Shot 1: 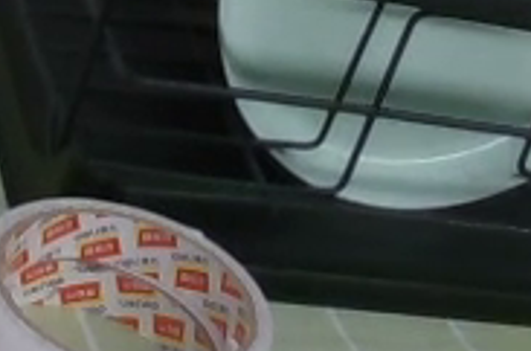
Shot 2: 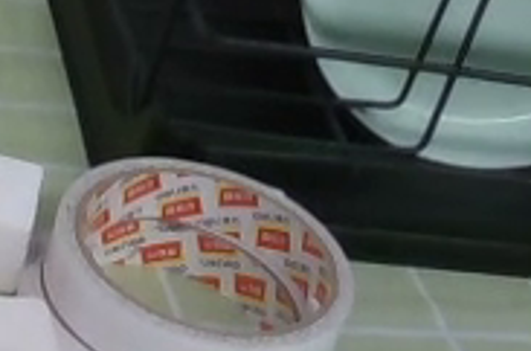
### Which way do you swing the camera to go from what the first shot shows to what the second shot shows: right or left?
Left.

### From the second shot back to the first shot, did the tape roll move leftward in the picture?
Yes.

